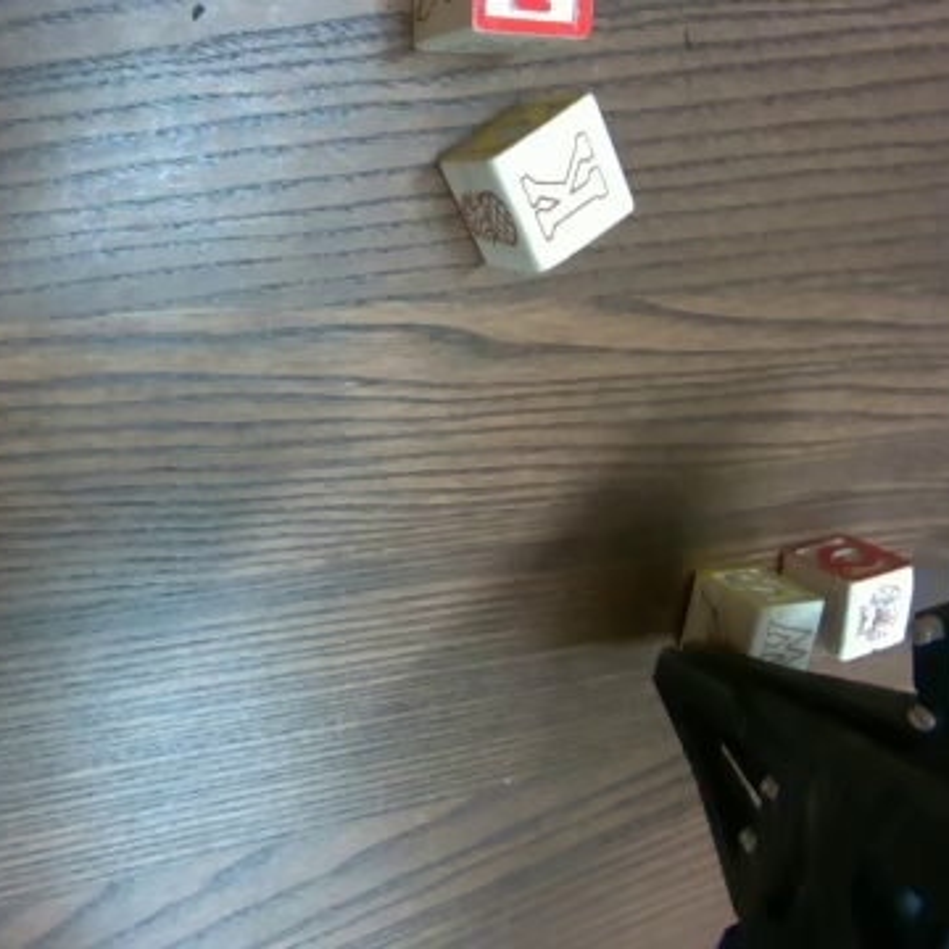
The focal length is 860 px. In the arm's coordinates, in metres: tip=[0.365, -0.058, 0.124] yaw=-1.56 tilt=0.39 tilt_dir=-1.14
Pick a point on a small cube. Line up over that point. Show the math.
Small cube: pixel (536, 175)
Going straight down, the gripper lands at: (158, 460)
Offset right in the image ≈ 0.084 m
Offset up in the image ≈ 0.069 m
Image right, in the arm's axes = (cos(yaw), sin(yaw)) = (cos(-1.56), sin(-1.56)) = (0.011, -1.000)
Image up, in the arm's axes = (-sin(yaw), cos(yaw)) = (1.000, 0.011)
Move = offset right × image right + offset up × image up = 0.084 × (0.011, -1.000) + 0.069 × (1.000, 0.011) = (0.070, -0.083) m
Goal = tip + move = (0.365, -0.058) + (0.070, -0.083) = (0.435, -0.141) m
Distance to move = √(0.070² + (-0.083)²) = 0.109 m
Lined up already (within 0.02 m)? 0.109 ≥ 0.02, so no
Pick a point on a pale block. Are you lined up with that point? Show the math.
Pale block: pixel (752, 618)
Going straight down, the gripper lands at: (158, 460)
Offset right in the image ≈ 0.181 m
Offset up in the image ≈ -0.062 m
Image right, in the arm's axes = (cos(yaw), sin(yaw)) = (cos(-1.56), sin(-1.56)) = (0.011, -1.000)
Image up, in the arm's axes = (-sin(yaw), cos(yaw)) = (1.000, 0.011)
Move = offset right × image right + offset up × image up = 0.181 × (0.011, -1.000) + (-0.062) × (1.000, 0.011) = (-0.060, -0.182) m
Goal = tip + move = (0.365, -0.058) + (-0.060, -0.182) = (0.305, -0.240) m
Distance to move = √((-0.060)² + (-0.182)²) = 0.192 m
Lined up (within 0.02 m)? 0.192 ≥ 0.02, so no
